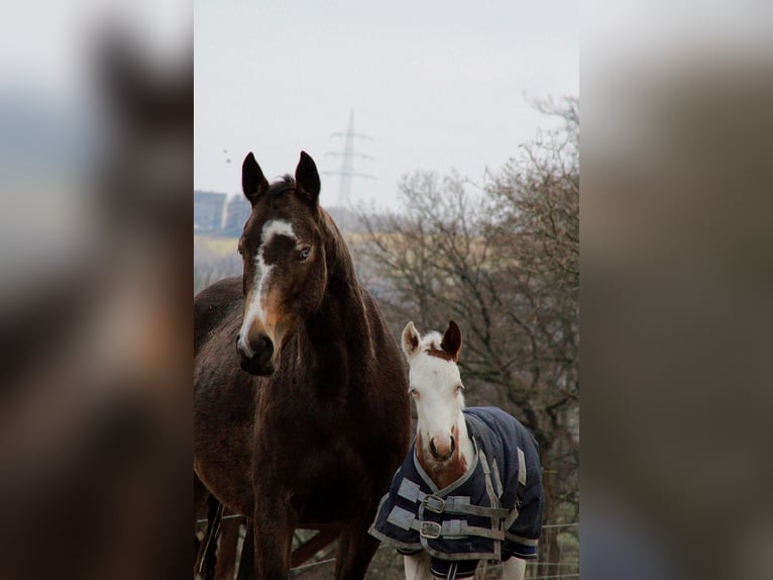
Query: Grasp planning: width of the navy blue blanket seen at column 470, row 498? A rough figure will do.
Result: Approx. 0.5 m.
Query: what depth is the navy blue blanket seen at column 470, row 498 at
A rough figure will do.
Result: Approx. 3.9 m.
